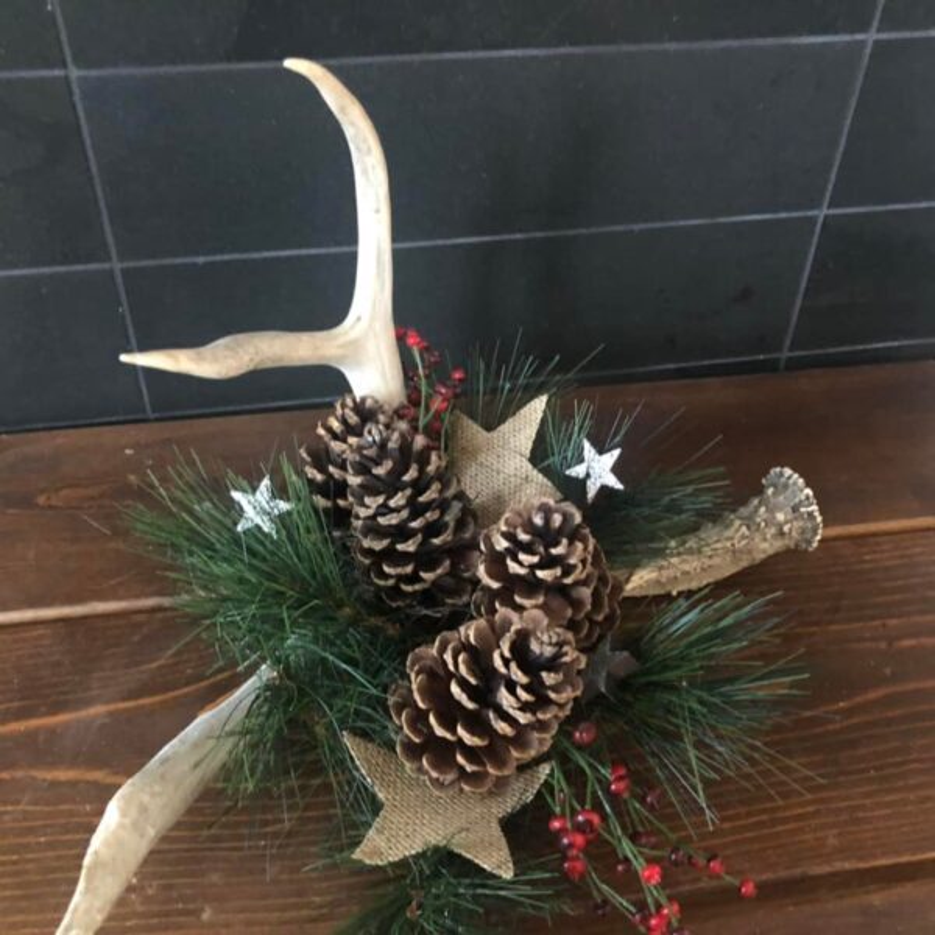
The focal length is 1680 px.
Query: Does the antler fork at (370, 284) measure less than 0.2 meters from side to side? Return JSON.
Result: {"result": true}
Query: depth of the burlap star at (437, 812)
(Unit: m) A rough figure will do. Return JSON.
Result: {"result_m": 0.74}
Query: What gripper opening do I need for the silver glitter star at (596, 469)? (Unit: m) A rough figure will do. Return JSON.
Result: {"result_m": 0.03}
Query: Which one is less deep in the scene, the antler fork at (370, 284) or the large pine cone at (485, 698)? Return JSON.
Result: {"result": "large pine cone"}
Query: Before I do anything, I need to know how wide the evergreen sprig at (706, 694) is. (Unit: m) A rough figure will do. Return JSON.
Result: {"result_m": 0.11}
Query: To pick up the large pine cone at (485, 698), how wide is it across? (Unit: m) A rough figure will do. Return JSON.
Result: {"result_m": 0.07}
